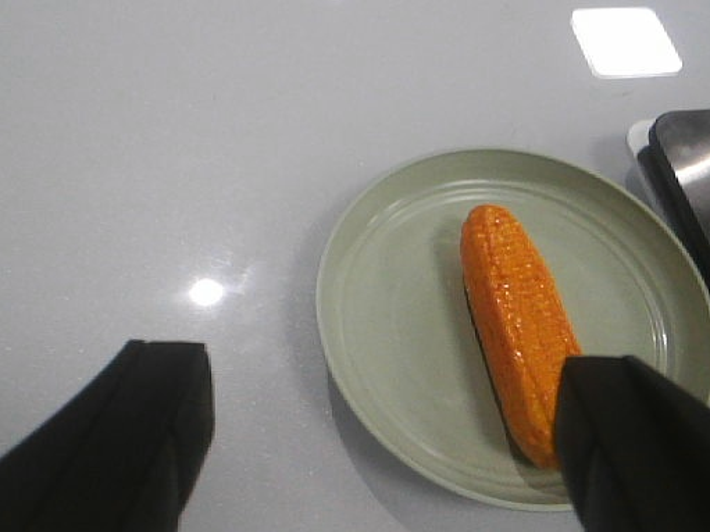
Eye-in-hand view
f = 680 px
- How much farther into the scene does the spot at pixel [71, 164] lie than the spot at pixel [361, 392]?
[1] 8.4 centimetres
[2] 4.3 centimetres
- 1
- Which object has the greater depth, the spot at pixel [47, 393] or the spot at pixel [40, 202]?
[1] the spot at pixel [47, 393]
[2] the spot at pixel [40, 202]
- 2
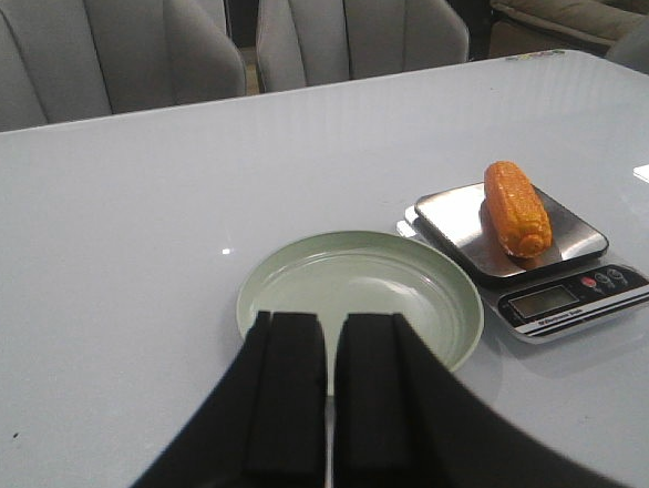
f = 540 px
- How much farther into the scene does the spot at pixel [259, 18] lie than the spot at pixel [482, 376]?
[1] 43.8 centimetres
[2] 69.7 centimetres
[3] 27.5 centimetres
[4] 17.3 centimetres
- 2
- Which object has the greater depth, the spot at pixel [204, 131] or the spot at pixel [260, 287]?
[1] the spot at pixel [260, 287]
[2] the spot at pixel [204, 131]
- 2
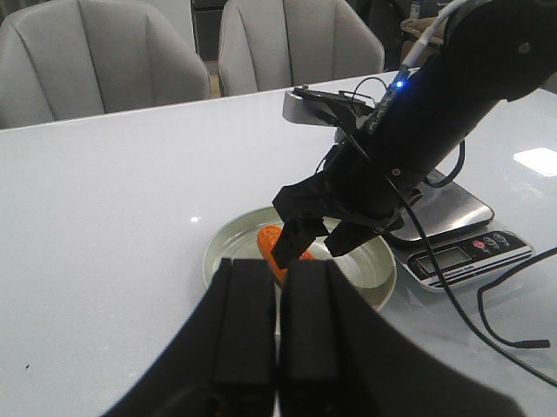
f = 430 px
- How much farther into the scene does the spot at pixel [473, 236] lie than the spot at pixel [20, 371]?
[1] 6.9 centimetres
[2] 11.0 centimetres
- 2
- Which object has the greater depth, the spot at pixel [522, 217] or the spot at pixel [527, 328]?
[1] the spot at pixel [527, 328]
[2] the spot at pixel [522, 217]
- 2
